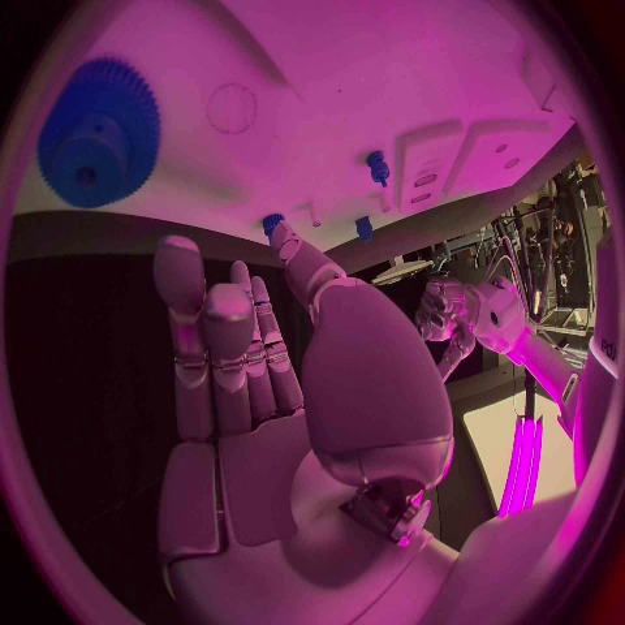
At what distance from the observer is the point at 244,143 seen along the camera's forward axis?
72 millimetres

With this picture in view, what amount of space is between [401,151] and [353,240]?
19.9cm

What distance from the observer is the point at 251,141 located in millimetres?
72

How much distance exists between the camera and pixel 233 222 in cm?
14.0

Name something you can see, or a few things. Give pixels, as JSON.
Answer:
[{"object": "blue gear", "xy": [98, 130]}]

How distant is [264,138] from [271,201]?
0.058 m

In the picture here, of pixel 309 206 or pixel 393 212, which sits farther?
pixel 393 212

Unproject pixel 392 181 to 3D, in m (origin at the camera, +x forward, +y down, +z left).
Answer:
(0.135, -0.098, -0.080)

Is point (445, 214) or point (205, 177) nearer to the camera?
point (205, 177)

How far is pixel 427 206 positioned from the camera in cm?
19.2

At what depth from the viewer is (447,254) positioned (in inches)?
38.19

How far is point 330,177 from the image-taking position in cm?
12.0

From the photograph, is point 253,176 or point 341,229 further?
point 341,229

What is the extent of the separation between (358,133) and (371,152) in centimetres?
2.3

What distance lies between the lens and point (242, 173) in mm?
92

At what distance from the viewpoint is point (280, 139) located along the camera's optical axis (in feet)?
0.252

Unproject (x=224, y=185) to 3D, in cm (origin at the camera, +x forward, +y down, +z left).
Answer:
(9.6, -6.7, 5.4)

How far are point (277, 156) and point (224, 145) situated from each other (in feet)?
0.107
